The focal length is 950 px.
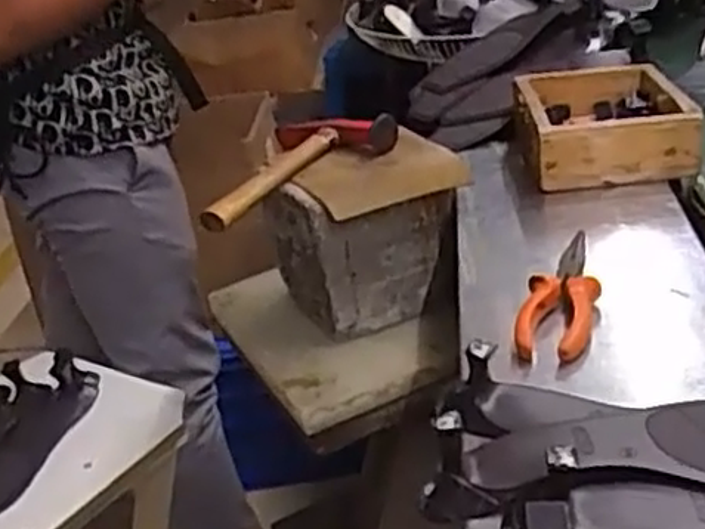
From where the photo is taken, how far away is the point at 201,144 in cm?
160.4

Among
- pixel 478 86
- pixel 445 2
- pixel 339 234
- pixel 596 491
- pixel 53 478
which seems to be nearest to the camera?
pixel 596 491

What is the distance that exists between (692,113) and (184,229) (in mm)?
698

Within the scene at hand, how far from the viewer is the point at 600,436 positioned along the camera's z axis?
55.1 cm

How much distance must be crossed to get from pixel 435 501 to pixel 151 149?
0.815 m

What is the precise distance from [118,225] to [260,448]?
0.662 m

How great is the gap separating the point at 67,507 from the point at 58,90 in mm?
515

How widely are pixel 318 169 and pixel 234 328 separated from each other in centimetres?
19.7

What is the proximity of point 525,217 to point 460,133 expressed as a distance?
23.1 centimetres

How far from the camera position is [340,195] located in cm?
88.9

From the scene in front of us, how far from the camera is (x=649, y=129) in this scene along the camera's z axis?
0.865 m

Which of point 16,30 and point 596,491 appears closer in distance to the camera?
point 596,491

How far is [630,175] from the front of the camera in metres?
0.886

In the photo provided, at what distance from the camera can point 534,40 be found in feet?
3.664

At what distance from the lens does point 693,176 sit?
2.897 ft

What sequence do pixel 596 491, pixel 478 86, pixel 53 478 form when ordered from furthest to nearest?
pixel 478 86, pixel 53 478, pixel 596 491

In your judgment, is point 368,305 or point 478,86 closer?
point 368,305

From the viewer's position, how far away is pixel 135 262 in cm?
124.5

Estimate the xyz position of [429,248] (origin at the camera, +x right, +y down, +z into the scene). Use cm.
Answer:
(7.6, -1.5, 94.0)

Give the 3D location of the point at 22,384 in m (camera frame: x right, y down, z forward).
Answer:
(-0.385, 0.140, 1.129)

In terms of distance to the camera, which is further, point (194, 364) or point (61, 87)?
point (194, 364)

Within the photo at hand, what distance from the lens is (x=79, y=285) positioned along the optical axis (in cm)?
129.3

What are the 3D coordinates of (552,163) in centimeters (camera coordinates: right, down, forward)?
(18.7, -9.5, 88.3)
